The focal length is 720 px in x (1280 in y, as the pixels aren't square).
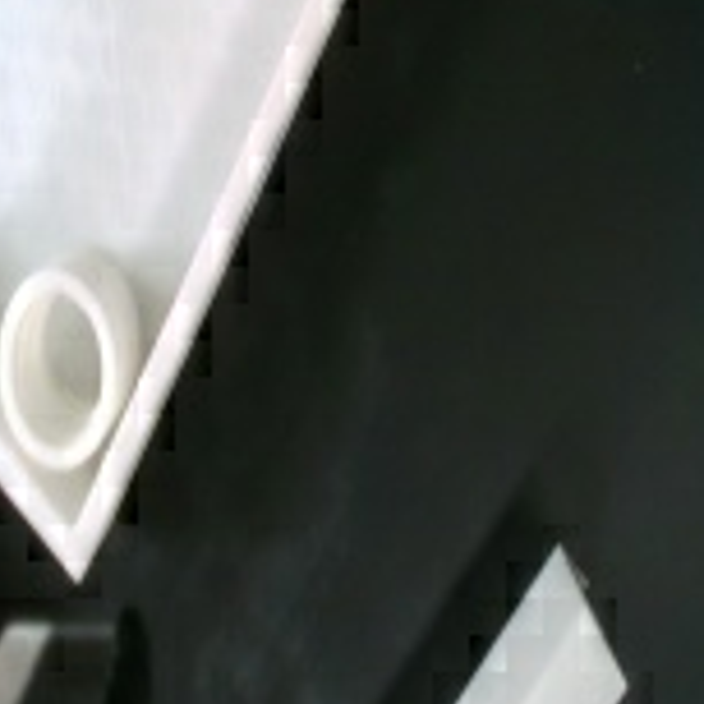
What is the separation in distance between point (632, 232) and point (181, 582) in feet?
0.536

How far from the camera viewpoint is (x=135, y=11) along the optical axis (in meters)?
0.224

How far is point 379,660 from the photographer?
0.826ft

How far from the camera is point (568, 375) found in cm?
24.1

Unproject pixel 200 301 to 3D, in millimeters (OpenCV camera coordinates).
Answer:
(-43, -8, 209)

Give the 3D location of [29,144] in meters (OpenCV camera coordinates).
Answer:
(-0.098, -0.036, 0.229)

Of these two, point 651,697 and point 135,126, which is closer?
point 135,126

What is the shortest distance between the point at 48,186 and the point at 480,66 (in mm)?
136

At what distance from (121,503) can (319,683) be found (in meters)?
0.074

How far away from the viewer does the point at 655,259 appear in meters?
0.237

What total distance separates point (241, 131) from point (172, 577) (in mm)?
87

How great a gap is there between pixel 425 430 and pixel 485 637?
47 millimetres

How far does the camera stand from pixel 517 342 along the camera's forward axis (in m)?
0.240

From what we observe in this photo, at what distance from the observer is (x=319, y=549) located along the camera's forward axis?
0.811 ft

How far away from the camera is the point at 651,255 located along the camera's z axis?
237 millimetres

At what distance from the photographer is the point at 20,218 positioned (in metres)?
0.231

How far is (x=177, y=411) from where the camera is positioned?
0.793ft

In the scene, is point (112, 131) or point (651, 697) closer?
point (112, 131)

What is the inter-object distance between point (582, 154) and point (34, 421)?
6.82 inches

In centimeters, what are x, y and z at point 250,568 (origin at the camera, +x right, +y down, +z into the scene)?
(-3.4, 4.1, 24.8)
